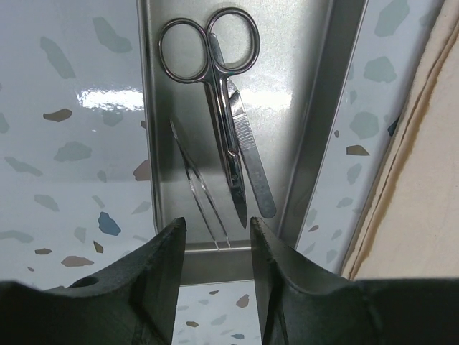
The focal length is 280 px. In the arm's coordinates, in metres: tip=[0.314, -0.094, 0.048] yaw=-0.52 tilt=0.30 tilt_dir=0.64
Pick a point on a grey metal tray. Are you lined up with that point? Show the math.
Grey metal tray: pixel (326, 108)
Where the gripper would land: (213, 182)
Gap right in the image ≈ 0.060 m
Gap up in the image ≈ 0.052 m
Image right, in the arm's axes = (cos(yaw), sin(yaw)) = (cos(-0.52), sin(-0.52)) = (0.868, -0.497)
Image up, in the arm's axes = (-sin(yaw), cos(yaw)) = (0.497, 0.868)
Move = gap right × image right + gap up × image up = 0.060 × (0.868, -0.497) + 0.052 × (0.497, 0.868) = (0.078, 0.015) m
New position = tip + move = (0.314, -0.094) + (0.078, 0.015) = (0.392, -0.079) m
Distance to move = √(0.078² + 0.015²) = 0.079 m
Lined up (within 0.02 m)? 0.079 ≥ 0.02, so no
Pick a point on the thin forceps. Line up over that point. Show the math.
Thin forceps: pixel (186, 157)
Where the gripper would land: (213, 182)
Gap right in the image ≈ -0.016 m
Gap up in the image ≈ 0.020 m
Image right, in the arm's axes = (cos(yaw), sin(yaw)) = (cos(-0.52), sin(-0.52)) = (0.868, -0.497)
Image up, in the arm's axes = (-sin(yaw), cos(yaw)) = (0.497, 0.868)
Move = gap right × image right + gap up × image up = -0.016 × (0.868, -0.497) + 0.020 × (0.497, 0.868) = (-0.004, 0.025) m
New position = tip + move = (0.314, -0.094) + (-0.004, 0.025) = (0.310, -0.069) m
Distance to move = √((-0.004)² + 0.025²) = 0.025 m
Lined up to begin with (within 0.02 m)? 0.025 ≥ 0.02, so no
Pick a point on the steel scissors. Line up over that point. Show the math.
Steel scissors: pixel (216, 100)
Where the gripper would land: (213, 182)
Gap right in the image ≈ 0.003 m
Gap up in the image ≈ 0.053 m
Image right, in the arm's axes = (cos(yaw), sin(yaw)) = (cos(-0.52), sin(-0.52)) = (0.868, -0.497)
Image up, in the arm's axes = (-sin(yaw), cos(yaw)) = (0.497, 0.868)
Move = gap right × image right + gap up × image up = 0.003 × (0.868, -0.497) + 0.053 × (0.497, 0.868) = (0.029, 0.045) m
New position = tip + move = (0.314, -0.094) + (0.029, 0.045) = (0.343, -0.049) m
Distance to move = √(0.029² + 0.045²) = 0.054 m
Lined up to begin with (within 0.02 m)? 0.054 ≥ 0.02, so no
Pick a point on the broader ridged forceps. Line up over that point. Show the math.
Broader ridged forceps: pixel (251, 169)
Where the gripper would land: (213, 182)
Gap right in the image ≈ 0.024 m
Gap up in the image ≈ 0.008 m
Image right, in the arm's axes = (cos(yaw), sin(yaw)) = (cos(-0.52), sin(-0.52)) = (0.868, -0.497)
Image up, in the arm's axes = (-sin(yaw), cos(yaw)) = (0.497, 0.868)
Move = gap right × image right + gap up × image up = 0.024 × (0.868, -0.497) + 0.008 × (0.497, 0.868) = (0.025, -0.005) m
New position = tip + move = (0.314, -0.094) + (0.025, -0.005) = (0.339, -0.099) m
Distance to move = √(0.025² + (-0.005)²) = 0.025 m
Lined up to begin with (within 0.02 m)? 0.025 ≥ 0.02, so no
